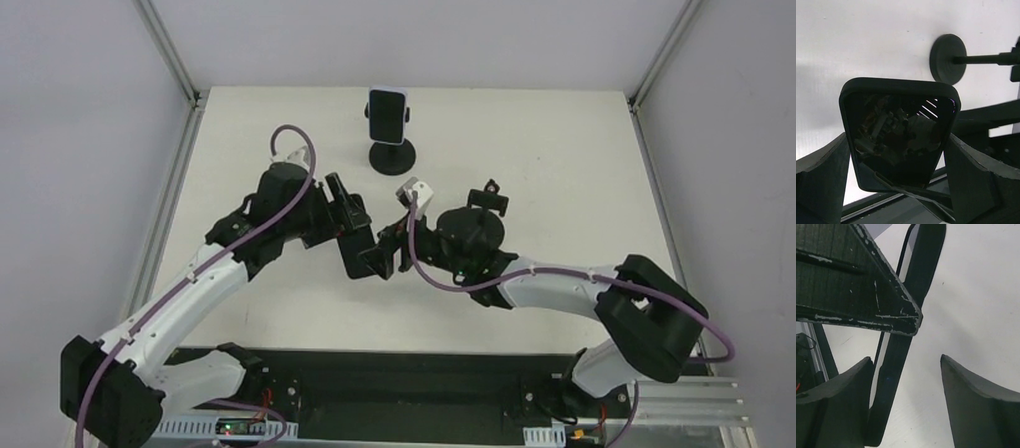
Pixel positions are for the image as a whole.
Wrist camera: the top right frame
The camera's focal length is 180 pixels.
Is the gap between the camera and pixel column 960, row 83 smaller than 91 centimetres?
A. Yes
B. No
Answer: A. Yes
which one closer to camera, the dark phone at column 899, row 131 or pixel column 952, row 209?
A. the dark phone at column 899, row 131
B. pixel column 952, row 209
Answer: A. the dark phone at column 899, row 131
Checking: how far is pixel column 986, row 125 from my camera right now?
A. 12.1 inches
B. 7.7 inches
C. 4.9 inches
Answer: B. 7.7 inches
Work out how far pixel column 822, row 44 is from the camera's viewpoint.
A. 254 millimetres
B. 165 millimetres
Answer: A. 254 millimetres
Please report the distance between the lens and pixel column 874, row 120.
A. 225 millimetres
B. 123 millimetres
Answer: B. 123 millimetres
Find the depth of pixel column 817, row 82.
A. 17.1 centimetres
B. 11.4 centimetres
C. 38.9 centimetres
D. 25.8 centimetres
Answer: D. 25.8 centimetres
